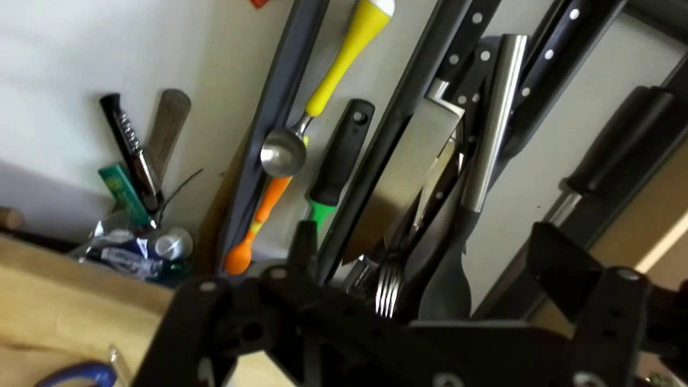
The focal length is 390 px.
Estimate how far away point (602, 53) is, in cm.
35.1
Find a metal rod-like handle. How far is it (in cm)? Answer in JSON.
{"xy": [512, 47], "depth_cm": 31.9}
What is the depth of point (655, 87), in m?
0.359
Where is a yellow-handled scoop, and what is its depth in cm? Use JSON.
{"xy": [282, 151], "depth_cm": 36.4}
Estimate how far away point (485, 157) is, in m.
0.357
